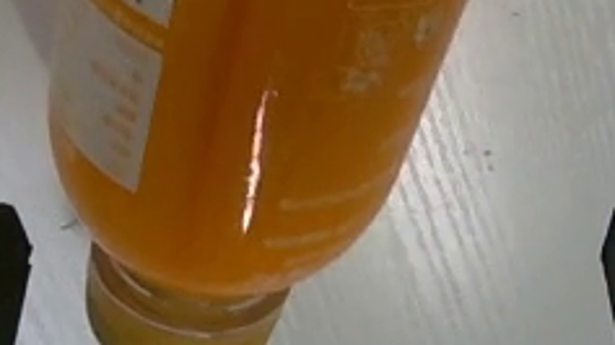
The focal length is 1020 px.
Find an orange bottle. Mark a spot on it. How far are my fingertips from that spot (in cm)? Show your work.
Where the fingertips would meet: pixel (311, 229), depth ≈ 14.9 cm
Orange bottle: pixel (265, 32), depth ≈ 13.8 cm
Ahead = object depth - fingertip depth = 13.8 - 14.9 = -1.1 cm
Right of the fingertips ≈ -0.6 cm
Down from the fingertips ≈ -2.8 cm
Distance = sqrt(ahead^2 + right^2 + down^2) = sqrt((-1.1)^2 + (-0.6)^2 + (-2.8)^2) = 3.1 cm
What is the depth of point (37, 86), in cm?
20.7
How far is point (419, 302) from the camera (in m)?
0.246
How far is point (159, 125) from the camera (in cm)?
14.9
